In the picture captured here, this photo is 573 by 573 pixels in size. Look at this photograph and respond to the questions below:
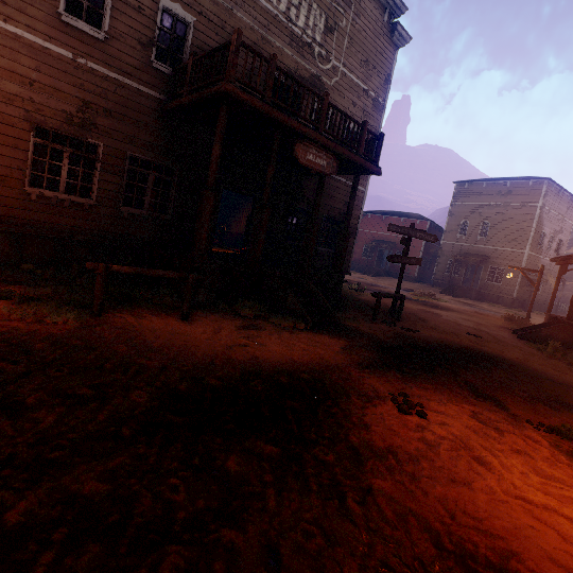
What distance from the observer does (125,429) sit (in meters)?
3.02

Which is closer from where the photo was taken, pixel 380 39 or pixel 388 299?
pixel 380 39

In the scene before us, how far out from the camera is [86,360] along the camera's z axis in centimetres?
419

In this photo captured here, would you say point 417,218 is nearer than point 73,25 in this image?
No

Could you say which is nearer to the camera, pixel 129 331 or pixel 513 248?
pixel 129 331

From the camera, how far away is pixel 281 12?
1093cm

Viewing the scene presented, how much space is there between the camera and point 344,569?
213cm

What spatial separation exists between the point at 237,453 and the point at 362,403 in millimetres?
2087

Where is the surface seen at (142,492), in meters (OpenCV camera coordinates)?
(-0.99, 1.42, 2.40)

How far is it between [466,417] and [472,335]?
26.0 feet

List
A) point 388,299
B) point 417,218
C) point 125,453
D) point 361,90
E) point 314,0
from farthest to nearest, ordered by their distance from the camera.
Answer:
1. point 417,218
2. point 388,299
3. point 361,90
4. point 314,0
5. point 125,453

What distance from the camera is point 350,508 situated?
2.63 meters

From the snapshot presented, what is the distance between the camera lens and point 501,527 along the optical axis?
8.99 ft

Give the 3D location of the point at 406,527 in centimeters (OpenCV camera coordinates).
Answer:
(90, 180, 256)

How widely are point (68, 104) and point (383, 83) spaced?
13.0 meters

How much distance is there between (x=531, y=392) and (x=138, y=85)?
37.3 ft

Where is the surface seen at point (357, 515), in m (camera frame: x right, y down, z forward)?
(0.53, 1.72, 2.59)

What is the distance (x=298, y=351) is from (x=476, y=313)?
1744 centimetres

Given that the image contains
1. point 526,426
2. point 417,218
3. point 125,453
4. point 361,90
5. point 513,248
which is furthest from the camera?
point 417,218

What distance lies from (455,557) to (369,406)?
2.11 meters

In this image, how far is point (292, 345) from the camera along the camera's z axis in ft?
21.3

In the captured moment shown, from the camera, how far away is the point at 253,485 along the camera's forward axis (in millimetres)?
2673

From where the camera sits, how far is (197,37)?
9363 millimetres
